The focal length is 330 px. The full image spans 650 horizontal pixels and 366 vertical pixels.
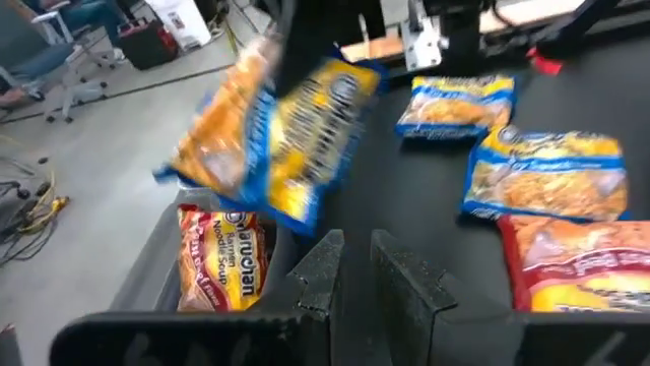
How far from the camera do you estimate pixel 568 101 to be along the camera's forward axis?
0.389 metres

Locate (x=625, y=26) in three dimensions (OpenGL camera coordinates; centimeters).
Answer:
(39.1, 20.9, -43.0)

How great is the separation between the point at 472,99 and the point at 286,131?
282mm

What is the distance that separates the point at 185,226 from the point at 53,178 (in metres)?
2.939

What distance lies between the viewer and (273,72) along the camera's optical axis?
213 millimetres

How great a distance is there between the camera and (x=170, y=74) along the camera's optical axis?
128.54 inches

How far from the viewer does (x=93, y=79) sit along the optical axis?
12.279ft

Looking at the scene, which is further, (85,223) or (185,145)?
(85,223)

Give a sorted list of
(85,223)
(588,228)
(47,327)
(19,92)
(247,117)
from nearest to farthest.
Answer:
(247,117), (588,228), (47,327), (85,223), (19,92)

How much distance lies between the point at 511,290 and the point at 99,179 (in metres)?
2.718

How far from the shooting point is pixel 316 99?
0.715 ft

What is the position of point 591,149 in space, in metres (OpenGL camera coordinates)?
(0.244, 0.033, -0.301)

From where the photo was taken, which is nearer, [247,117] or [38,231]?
[247,117]

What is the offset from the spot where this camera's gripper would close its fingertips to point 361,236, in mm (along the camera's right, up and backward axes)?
(25, -35, -245)

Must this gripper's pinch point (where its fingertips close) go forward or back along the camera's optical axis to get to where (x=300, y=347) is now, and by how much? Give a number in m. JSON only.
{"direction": "back", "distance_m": 0.074}

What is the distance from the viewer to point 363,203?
1.254ft

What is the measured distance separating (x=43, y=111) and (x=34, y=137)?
0.505 meters

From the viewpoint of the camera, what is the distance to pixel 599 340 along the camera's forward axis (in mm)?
36

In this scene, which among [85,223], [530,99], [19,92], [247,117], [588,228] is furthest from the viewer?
[19,92]

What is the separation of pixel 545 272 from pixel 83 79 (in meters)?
4.840

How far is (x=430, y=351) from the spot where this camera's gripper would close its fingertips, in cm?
5.1

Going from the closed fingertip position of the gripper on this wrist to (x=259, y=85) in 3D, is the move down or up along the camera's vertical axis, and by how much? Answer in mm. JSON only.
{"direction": "up", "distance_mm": 84}

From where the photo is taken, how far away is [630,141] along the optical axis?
0.329m

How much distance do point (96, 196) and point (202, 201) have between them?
2302 mm

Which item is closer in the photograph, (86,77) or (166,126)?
(166,126)

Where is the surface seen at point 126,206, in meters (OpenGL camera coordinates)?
(-1.238, -0.128, -2.008)

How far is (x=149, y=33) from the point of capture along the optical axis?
10.778 feet
